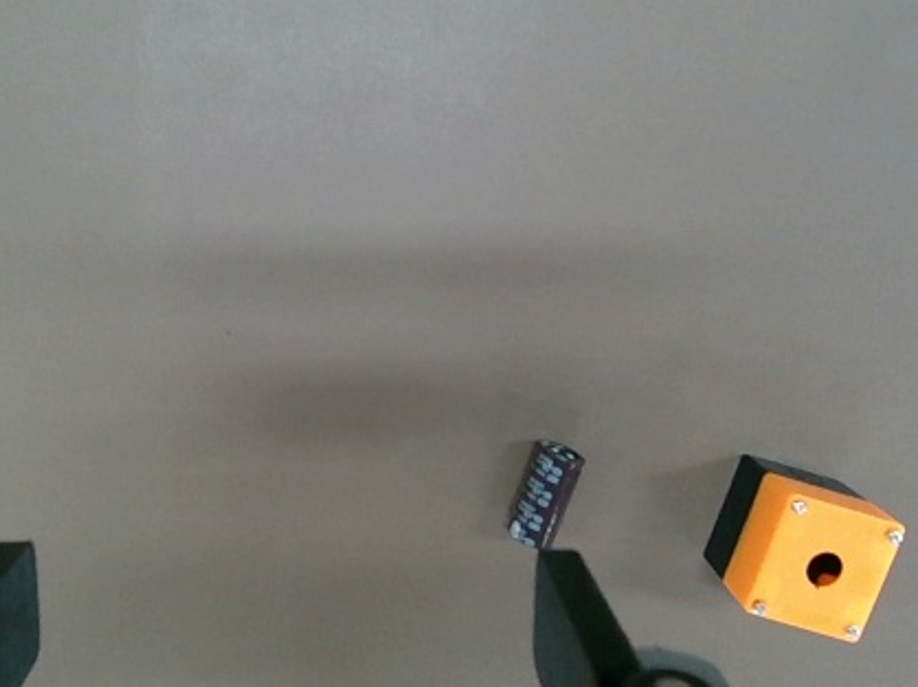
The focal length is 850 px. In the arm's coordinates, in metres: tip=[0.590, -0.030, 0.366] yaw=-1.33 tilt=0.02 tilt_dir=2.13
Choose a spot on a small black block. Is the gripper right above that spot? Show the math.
Small black block: pixel (550, 492)
Going straight down, the gripper lands at: (336, 285)
Gap right in the image: about 0.129 m
Gap up in the image: about -0.128 m
Image right, in the arm's axes = (cos(yaw), sin(yaw)) = (cos(-1.33), sin(-1.33)) = (0.238, -0.971)
Image up, in the arm's axes = (-sin(yaw), cos(yaw)) = (0.971, 0.238)
Move = gap right * image right + gap up * image up = 0.129 * (0.238, -0.971) + (-0.128) * (0.971, 0.238) = (-0.094, -0.156) m
New position = tip + move = (0.590, -0.030) + (-0.094, -0.156) = (0.496, -0.186) m
Distance to move = sqrt((-0.094)^2 + (-0.156)^2) = 0.182 m
Lined up (within 0.02 m)? 0.182 >= 0.02, so no
